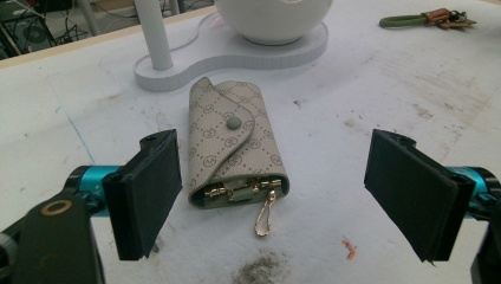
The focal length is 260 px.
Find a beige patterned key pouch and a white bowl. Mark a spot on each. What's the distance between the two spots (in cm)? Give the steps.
Beige patterned key pouch: at (236, 169), depth ≈ 15.5 cm
White bowl: at (272, 21), depth ≈ 25.5 cm
Difference across the image ≈ 14.0 cm
Depth difference = 25.5 - 15.5 = 10.0 cm
Distance = √(difference across the image² + depth difference²) = √(14.0² + 10.0²) = 17.2 cm
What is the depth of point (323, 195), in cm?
17.2
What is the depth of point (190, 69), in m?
0.262
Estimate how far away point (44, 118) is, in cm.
22.3
